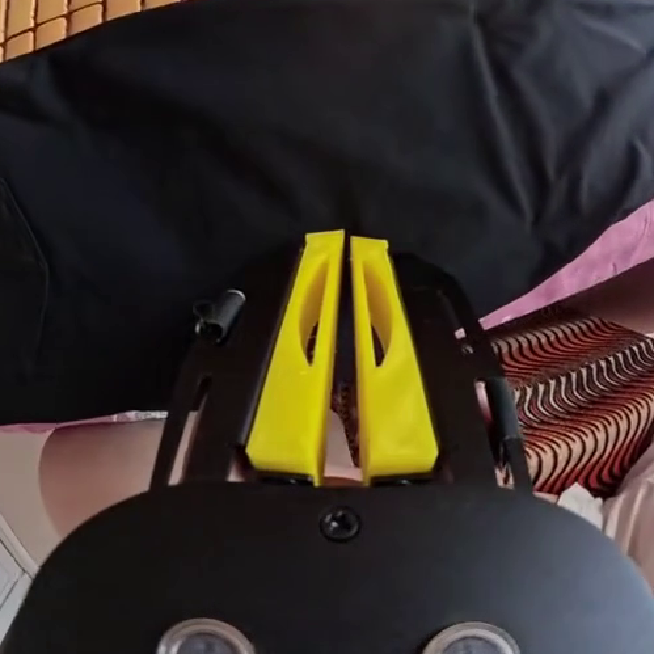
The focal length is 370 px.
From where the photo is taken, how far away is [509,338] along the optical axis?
15.77 inches

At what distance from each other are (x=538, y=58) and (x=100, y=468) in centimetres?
36.6

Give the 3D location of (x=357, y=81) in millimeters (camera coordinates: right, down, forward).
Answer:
(13, -115, 148)

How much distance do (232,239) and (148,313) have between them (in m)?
0.053

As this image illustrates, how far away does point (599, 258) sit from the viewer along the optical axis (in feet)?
0.744

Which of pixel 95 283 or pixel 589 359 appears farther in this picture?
pixel 589 359

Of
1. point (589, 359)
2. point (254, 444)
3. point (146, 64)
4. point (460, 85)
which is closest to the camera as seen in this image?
point (254, 444)

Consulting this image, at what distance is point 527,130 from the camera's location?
16.7cm

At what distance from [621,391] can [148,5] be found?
0.455 metres

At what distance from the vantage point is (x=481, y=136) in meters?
0.165

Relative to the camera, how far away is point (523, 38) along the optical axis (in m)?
0.155

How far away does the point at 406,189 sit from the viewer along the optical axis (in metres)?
0.164

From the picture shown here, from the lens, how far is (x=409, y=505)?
0.056 metres

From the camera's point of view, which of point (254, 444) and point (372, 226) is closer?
point (254, 444)

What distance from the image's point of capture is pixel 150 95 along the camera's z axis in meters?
0.133

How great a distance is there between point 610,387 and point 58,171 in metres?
0.431

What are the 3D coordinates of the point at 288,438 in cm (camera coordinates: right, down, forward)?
(-0.7, 2.2, 7.1)

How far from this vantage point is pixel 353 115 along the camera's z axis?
0.151m

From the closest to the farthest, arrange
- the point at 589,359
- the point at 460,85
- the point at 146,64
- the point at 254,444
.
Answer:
the point at 254,444
the point at 146,64
the point at 460,85
the point at 589,359

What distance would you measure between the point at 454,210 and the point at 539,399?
0.216 metres

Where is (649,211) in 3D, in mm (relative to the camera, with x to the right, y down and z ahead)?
(255, -75, 211)
